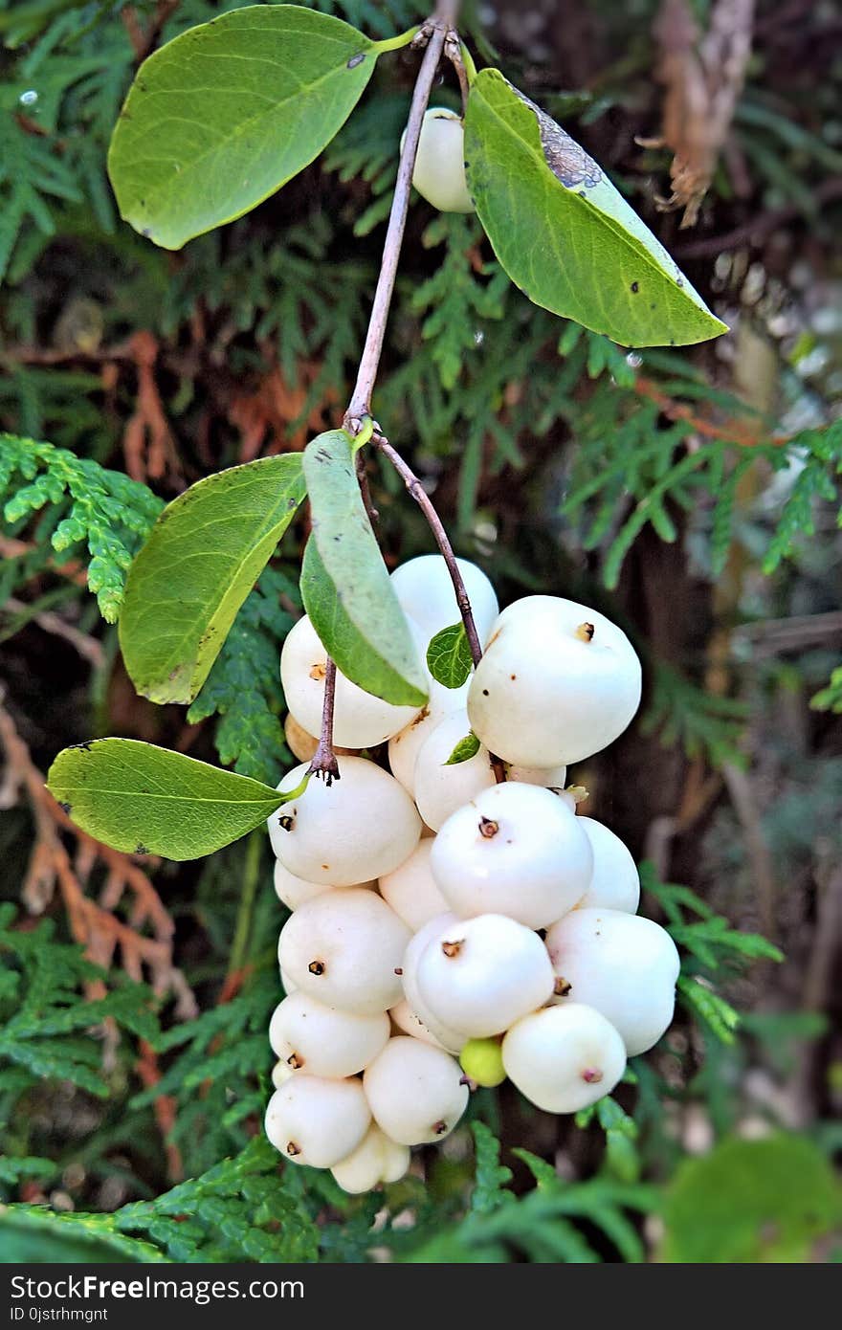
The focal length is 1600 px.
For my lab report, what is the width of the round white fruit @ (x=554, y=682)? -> 1.3cm
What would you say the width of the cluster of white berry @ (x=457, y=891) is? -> 3.0cm
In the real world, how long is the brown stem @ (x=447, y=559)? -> 2.8cm
